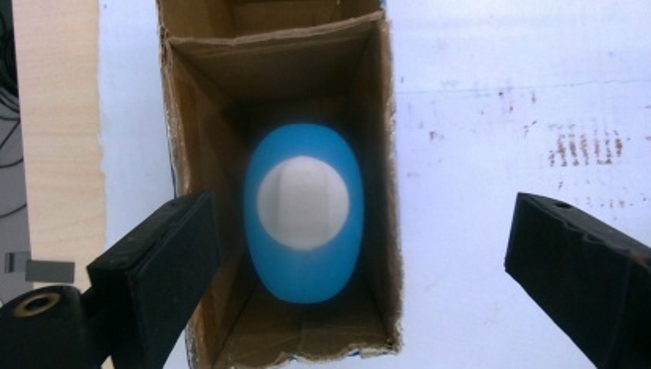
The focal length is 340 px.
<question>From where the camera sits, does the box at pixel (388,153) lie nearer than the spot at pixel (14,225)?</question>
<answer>Yes</answer>
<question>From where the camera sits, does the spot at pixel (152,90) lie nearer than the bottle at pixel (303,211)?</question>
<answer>No</answer>
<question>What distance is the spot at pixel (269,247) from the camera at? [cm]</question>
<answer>14.1</answer>
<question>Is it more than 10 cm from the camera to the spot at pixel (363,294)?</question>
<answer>Yes</answer>
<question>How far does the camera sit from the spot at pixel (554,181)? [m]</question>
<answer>0.320</answer>
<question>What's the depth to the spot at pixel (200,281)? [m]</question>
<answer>0.087</answer>
